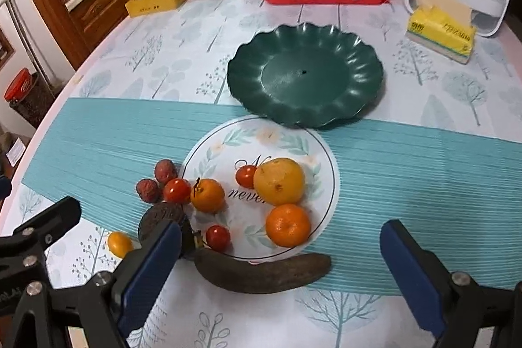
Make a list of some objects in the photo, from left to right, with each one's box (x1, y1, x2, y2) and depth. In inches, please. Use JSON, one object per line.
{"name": "yellow cherry tomato", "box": [107, 232, 134, 259], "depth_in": 10.2}
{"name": "red cherry tomato", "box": [163, 178, 191, 204], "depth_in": 11.6}
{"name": "yellow orange fruit", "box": [190, 178, 225, 213], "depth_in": 11.0}
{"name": "dark brown banana", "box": [194, 248, 331, 294], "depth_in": 9.4}
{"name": "red cherry tomato", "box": [206, 224, 231, 252], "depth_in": 10.4}
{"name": "green scalloped plate", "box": [227, 23, 384, 128], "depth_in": 15.9}
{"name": "red cherry tomato", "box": [235, 165, 257, 189], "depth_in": 11.9}
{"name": "yellow orange fruit", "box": [254, 158, 305, 206], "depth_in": 10.5}
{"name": "yellow orange fruit", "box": [265, 204, 311, 248], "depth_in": 10.0}
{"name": "yellow tissue pack", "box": [407, 7, 476, 64], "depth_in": 15.9}

